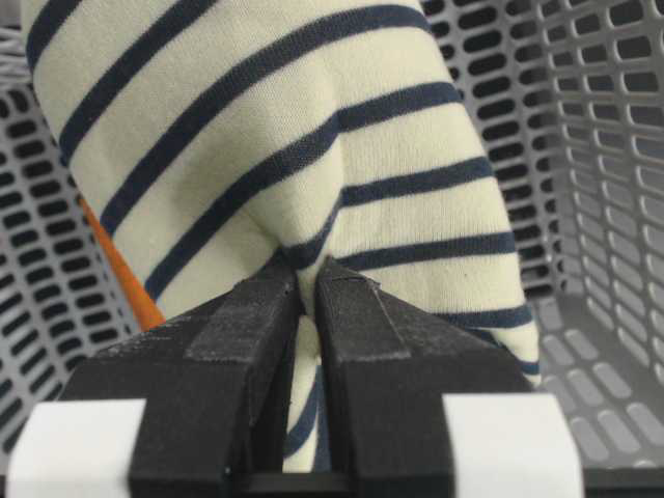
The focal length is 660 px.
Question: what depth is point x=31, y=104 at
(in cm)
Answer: Around 43.5 centimetres.

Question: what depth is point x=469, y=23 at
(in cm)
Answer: Around 44.6 centimetres.

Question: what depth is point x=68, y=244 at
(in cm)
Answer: Around 47.5 centimetres.

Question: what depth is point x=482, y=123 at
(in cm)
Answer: Around 46.0 centimetres.

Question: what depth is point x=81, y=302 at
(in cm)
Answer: Around 48.4 centimetres.

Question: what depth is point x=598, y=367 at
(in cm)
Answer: Around 40.5 centimetres.

